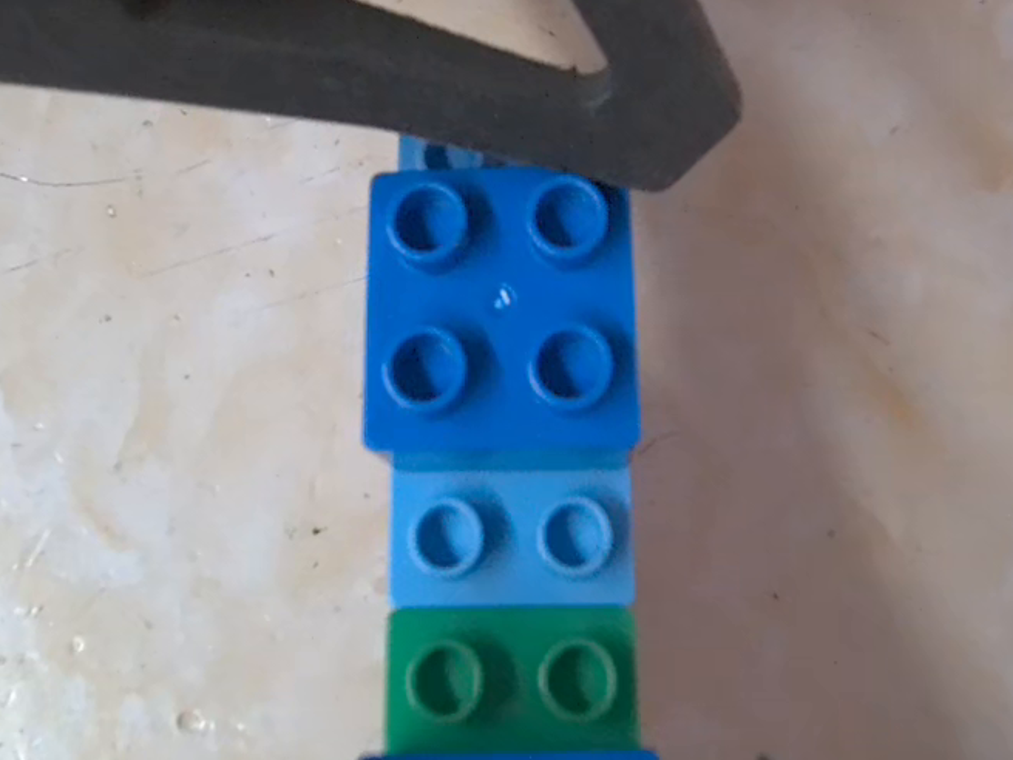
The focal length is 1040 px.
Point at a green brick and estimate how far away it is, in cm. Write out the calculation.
Pixel: (498, 675)
Endpoints: (389, 681), (634, 678)
Size in the image = sqrt((634 - 389)^2 + (681 - 678)^2) = 245 px
Actual size ≈ 2.6 cm
Distance = focal length * actual size / size in the image = 1040 * 2.6 / 245 = 11.0 cm
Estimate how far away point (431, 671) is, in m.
0.111
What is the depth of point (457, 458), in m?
0.118
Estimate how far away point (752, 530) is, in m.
0.210
